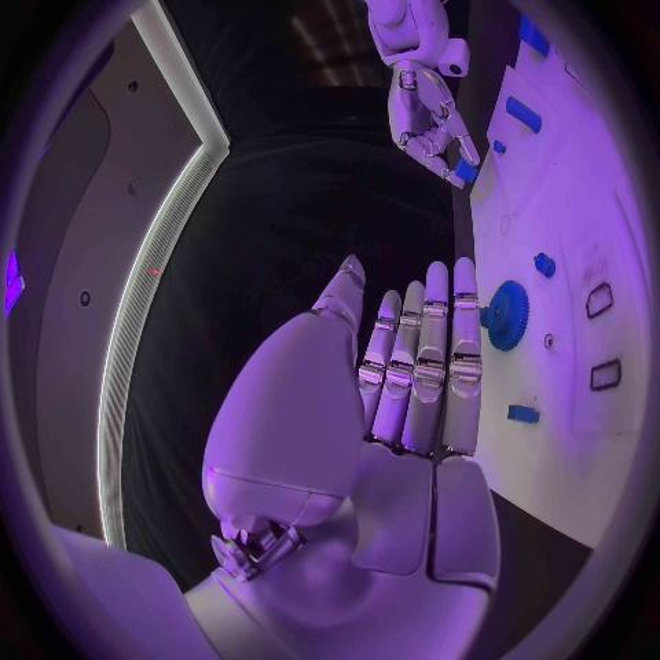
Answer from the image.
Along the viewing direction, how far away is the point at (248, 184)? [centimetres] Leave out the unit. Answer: 92.3
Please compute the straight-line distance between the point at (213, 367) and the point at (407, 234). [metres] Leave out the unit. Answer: 0.872
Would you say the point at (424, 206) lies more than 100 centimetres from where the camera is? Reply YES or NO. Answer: NO
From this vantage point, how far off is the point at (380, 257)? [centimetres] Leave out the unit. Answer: 66.0
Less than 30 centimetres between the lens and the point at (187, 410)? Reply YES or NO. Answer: NO
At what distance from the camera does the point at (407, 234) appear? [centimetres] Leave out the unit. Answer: 67.2
